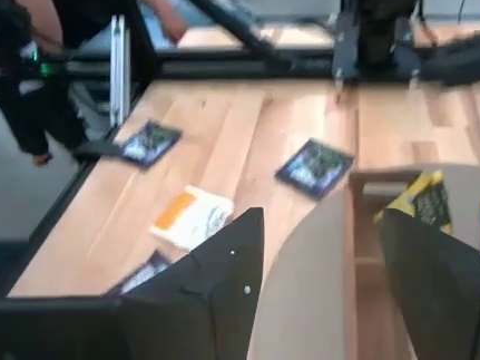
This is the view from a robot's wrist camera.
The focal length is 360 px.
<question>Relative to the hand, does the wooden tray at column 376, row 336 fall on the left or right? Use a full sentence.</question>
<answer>To line up with the wooden tray, the gripper must shift right.</answer>
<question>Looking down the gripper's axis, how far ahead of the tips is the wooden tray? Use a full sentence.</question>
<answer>In the pointing direction, the distance still to close between the jaws and the wooden tray is 0.125 m.</answer>
